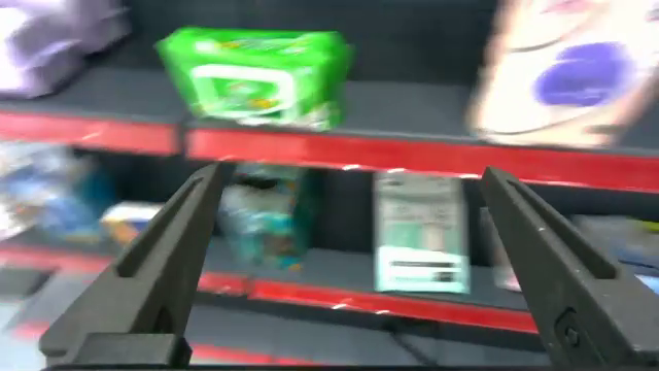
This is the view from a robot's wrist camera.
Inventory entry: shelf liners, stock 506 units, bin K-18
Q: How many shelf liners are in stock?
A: 506 units
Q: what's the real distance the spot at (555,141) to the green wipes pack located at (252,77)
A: 33.9cm
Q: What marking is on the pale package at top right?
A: a purple oval patch
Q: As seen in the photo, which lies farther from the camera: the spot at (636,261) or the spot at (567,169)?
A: the spot at (636,261)
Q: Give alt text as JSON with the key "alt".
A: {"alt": "Robot gripper facing red-edged shelves stocked with colorful packages"}
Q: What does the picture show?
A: A blurry view between two dark gripper fingers of packaged goods on dark shelves with red front edges.
